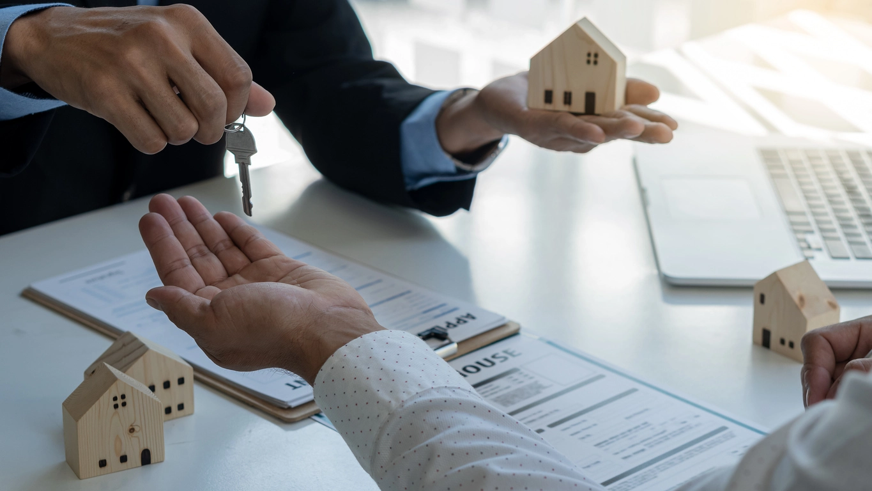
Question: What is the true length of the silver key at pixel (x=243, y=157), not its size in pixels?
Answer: 60 mm

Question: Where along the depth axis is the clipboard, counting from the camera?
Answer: 833 mm

